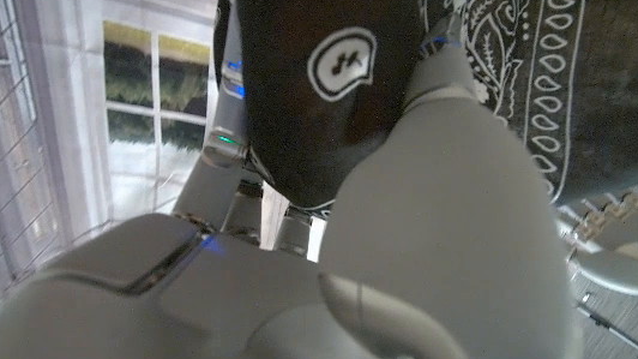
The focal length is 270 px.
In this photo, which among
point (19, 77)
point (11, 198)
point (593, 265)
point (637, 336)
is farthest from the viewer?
point (637, 336)

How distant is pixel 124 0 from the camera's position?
1.455 ft

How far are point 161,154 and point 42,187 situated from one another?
21.8cm

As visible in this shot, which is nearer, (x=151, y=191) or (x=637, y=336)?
(x=151, y=191)

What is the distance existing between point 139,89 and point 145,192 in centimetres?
19.0

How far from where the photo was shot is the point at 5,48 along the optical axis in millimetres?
421

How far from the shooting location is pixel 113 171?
0.53 meters

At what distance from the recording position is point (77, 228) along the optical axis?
21.84 inches

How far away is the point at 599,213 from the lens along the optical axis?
1.142ft

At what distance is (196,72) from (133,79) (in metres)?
0.11

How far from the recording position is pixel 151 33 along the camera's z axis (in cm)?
46.3

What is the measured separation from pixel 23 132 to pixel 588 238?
2.892 ft

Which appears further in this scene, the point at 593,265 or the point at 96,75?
the point at 96,75

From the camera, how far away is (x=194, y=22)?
470 mm

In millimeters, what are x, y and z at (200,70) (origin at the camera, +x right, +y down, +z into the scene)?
(-216, -184, 496)

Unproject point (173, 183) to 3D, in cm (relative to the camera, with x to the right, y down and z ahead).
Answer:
(-29.8, 0.7, 54.9)

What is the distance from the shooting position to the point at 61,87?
1.519ft

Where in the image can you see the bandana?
(509, 35)
